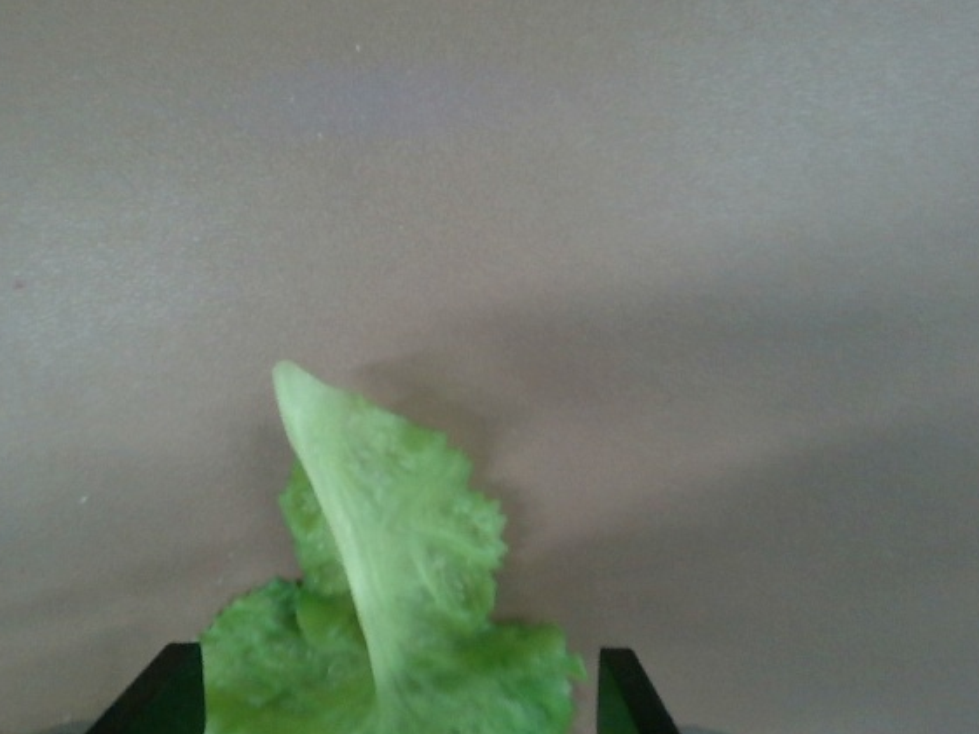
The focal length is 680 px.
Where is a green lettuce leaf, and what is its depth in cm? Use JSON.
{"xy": [374, 706], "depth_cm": 17.2}
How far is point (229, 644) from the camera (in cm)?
18.4
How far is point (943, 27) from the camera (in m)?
0.17
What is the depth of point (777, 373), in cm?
18.4
